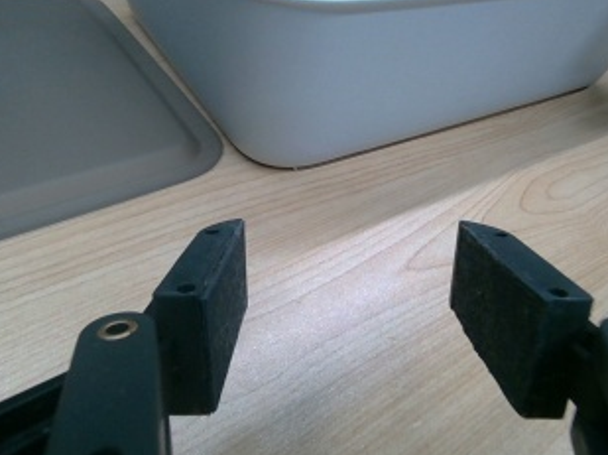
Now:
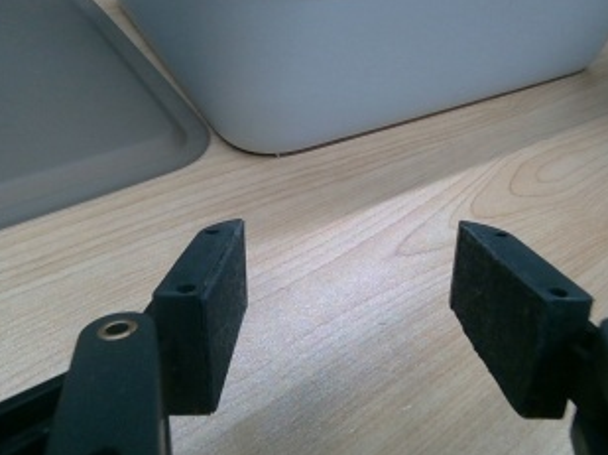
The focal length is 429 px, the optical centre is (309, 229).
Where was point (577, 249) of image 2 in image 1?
[588, 267]
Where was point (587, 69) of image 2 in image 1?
[596, 86]
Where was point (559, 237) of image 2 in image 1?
[570, 255]
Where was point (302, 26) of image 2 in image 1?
[318, 42]
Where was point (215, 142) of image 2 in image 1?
[229, 153]
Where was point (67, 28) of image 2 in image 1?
[84, 37]
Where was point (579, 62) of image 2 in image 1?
[590, 79]
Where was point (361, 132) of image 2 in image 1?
[372, 146]
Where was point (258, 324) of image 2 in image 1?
[269, 336]
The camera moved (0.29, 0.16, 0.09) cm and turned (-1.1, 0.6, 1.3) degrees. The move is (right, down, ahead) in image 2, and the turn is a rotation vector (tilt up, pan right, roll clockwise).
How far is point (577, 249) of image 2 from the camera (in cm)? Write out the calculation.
In image 1: (588, 267)
Lens distortion: small
With the camera's turn undone = (588, 267) rotated by (1.1, -0.6, -1.3) degrees = (582, 252)
Shift in x = 582 - 577 = 5 px, too small to triangulate
Depth by eye ≈ 18.1 cm
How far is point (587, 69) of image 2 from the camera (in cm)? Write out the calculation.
In image 1: (596, 86)
Lens distortion: small
With the camera's turn undone = (596, 86) rotated by (1.1, -0.6, -1.3) degrees = (588, 71)
Shift in y = 71 - 69 = 2 px, too small to triangulate
Depth by eye ≈ 31.7 cm
